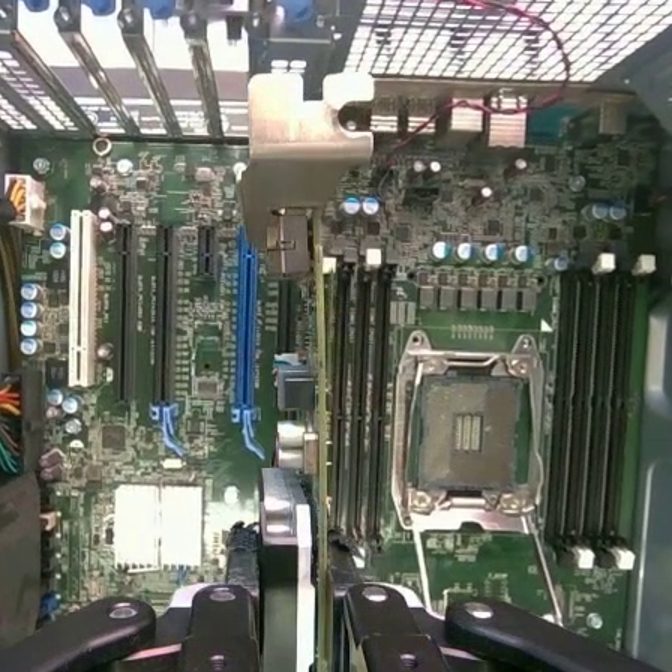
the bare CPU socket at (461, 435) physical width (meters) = 0.053
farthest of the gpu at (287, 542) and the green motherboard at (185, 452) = green motherboard
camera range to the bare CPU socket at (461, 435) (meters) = 0.302
